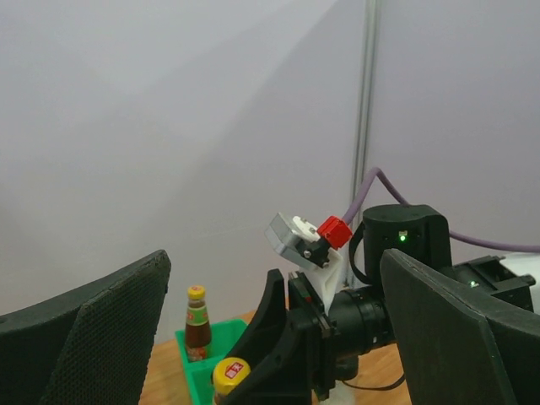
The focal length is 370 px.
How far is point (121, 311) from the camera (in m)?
0.10
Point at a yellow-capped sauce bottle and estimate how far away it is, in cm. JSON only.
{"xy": [197, 332], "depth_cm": 67.5}
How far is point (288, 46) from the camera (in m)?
0.86
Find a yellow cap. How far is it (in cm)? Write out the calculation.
Position in the image: (232, 370)
Opposite edges: (214, 387), (243, 360)
Span in the image = sqrt((243 - 214)^2 + (387 - 360)^2) = 40 px
Actual span ≈ 3.3 cm
Distance = focal length * actual span / span in the image = 370 * 3.3 / 40 = 30.5 cm
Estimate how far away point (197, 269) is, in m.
0.84
